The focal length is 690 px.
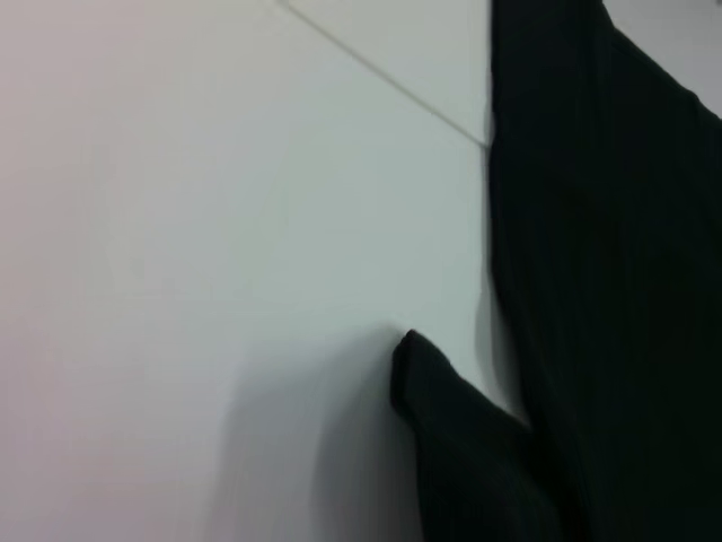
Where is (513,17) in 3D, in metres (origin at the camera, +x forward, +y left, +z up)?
(0.472, -0.109, 0.175)

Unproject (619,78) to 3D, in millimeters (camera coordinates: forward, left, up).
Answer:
(531, -204, 150)

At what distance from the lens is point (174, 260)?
225 mm

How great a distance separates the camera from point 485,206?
1.149ft

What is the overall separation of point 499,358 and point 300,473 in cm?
11.9

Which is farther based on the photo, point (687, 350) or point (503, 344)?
point (687, 350)

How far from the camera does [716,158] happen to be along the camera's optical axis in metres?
0.580

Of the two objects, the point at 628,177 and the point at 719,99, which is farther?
the point at 719,99

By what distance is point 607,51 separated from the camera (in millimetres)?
539

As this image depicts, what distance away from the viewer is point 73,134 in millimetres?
224

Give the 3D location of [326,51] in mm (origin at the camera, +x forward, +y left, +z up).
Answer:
(328, 13, 106)

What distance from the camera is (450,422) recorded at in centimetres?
25.6

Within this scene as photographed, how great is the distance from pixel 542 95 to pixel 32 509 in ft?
1.242

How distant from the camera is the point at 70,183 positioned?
21.5 centimetres

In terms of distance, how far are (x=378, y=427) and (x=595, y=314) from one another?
0.169 m

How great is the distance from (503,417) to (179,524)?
0.140 metres

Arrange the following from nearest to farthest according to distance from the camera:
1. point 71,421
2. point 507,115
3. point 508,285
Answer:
point 71,421 < point 508,285 < point 507,115

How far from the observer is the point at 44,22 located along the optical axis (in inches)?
9.32

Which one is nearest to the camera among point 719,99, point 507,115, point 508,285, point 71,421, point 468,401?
point 71,421

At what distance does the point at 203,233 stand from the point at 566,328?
0.627ft

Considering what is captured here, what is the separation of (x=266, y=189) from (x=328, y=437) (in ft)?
0.319

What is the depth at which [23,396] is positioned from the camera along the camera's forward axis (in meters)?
0.179
